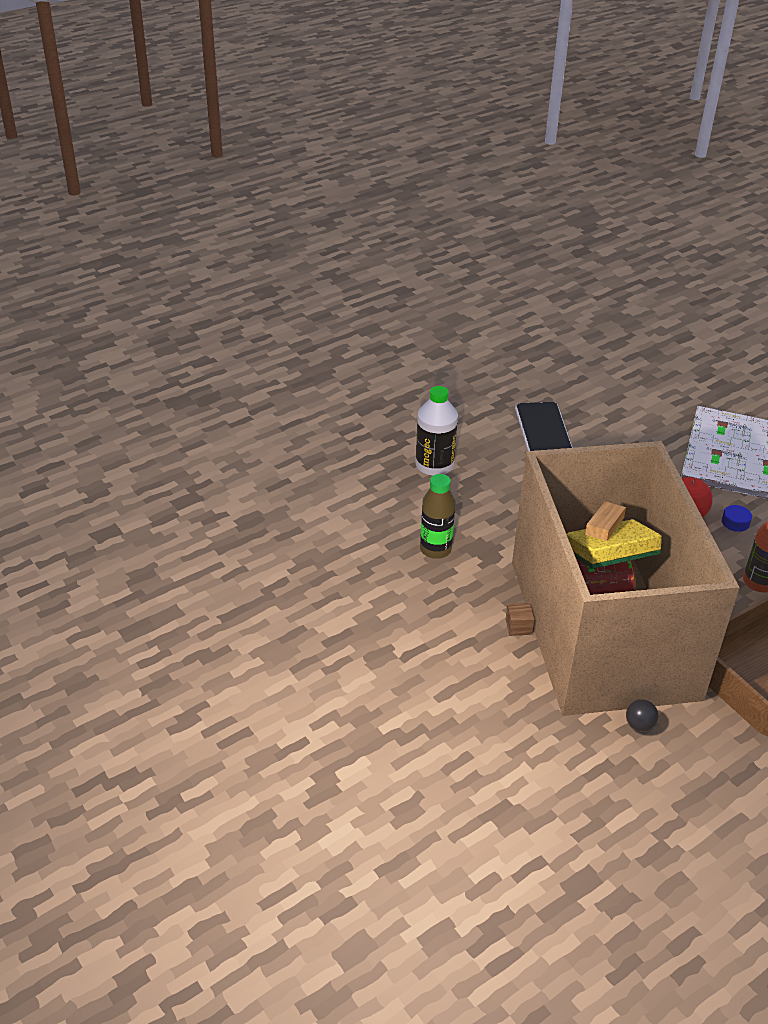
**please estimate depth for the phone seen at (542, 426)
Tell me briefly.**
Approximately 2.03 meters.

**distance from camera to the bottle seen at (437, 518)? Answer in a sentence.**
Its depth is about 1.73 meters.

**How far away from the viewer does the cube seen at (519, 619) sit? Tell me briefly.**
About 1.64 meters.

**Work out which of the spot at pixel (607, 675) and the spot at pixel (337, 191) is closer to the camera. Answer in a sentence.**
The spot at pixel (607, 675) is nearer the lens.

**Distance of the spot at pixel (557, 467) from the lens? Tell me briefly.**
1.65 meters.

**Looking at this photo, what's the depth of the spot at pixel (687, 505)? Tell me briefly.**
Around 1.55 meters.

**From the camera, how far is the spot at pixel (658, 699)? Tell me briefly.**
Depth: 1.56 meters.

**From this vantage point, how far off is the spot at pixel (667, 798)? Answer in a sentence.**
Its depth is about 1.46 meters.

